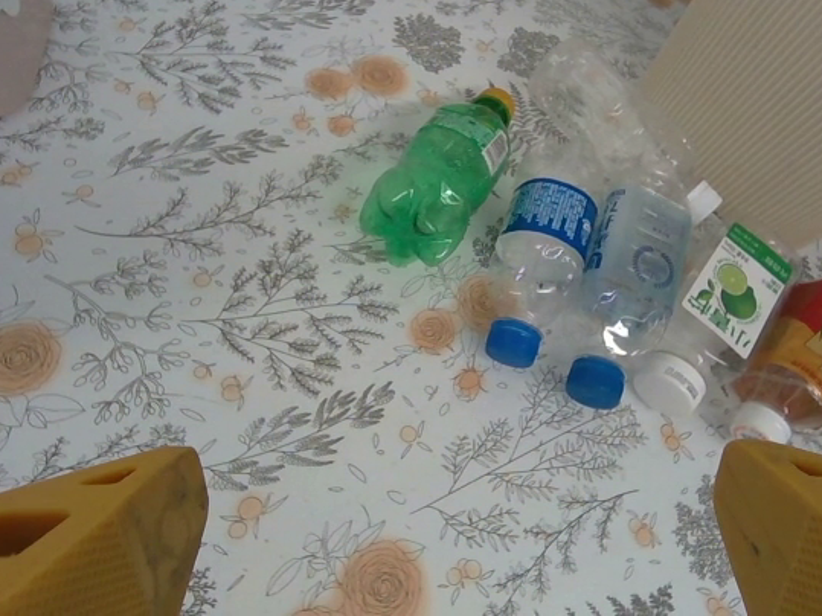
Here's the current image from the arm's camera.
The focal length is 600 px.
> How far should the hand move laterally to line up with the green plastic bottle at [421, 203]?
Something like 19mm left.
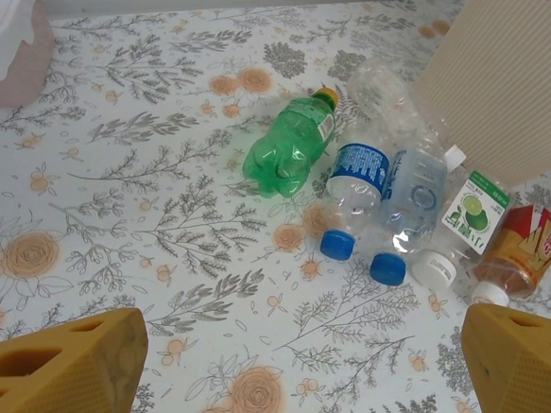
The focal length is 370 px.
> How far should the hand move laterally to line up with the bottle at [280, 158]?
Something like 19mm left.
